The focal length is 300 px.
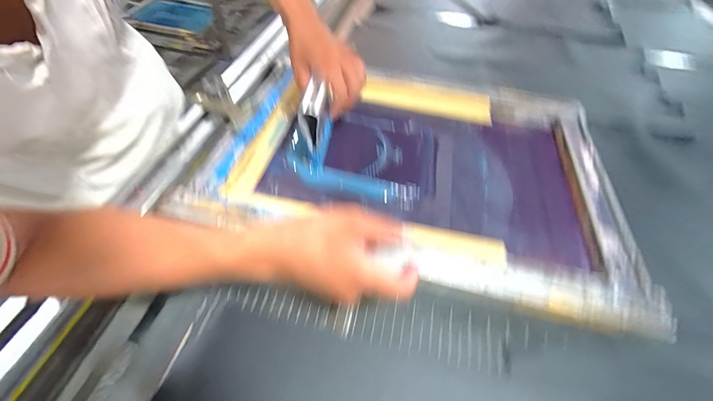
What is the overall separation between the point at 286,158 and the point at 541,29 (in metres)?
0.887

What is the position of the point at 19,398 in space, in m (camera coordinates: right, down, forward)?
(-0.286, 0.168, 0.257)

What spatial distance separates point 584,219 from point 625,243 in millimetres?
53

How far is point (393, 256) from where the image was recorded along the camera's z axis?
27.4 cm

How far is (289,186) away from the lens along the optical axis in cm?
42.1

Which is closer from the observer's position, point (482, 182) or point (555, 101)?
point (482, 182)

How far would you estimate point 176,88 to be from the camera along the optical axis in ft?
1.694

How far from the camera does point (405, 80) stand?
0.567 m

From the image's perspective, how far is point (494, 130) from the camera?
21.44 inches

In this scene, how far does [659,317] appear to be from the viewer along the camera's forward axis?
1.010ft

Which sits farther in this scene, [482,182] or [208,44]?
[208,44]

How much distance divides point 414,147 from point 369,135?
7.9 centimetres

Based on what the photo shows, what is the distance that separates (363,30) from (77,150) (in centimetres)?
66.5

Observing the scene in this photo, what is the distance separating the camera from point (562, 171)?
486 millimetres

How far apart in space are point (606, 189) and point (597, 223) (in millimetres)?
64

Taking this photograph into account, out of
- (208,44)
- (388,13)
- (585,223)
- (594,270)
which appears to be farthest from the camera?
(208,44)

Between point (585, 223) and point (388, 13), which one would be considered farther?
point (388, 13)

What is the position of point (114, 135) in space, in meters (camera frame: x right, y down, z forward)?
(-0.318, -0.086, 0.399)

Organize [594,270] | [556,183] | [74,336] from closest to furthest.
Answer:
[74,336] < [594,270] < [556,183]

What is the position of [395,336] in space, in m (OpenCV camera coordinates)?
(0.041, 0.143, 0.319)

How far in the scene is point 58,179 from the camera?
0.376m

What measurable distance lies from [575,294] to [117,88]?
60.4 cm

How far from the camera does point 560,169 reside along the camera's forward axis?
1.600 feet
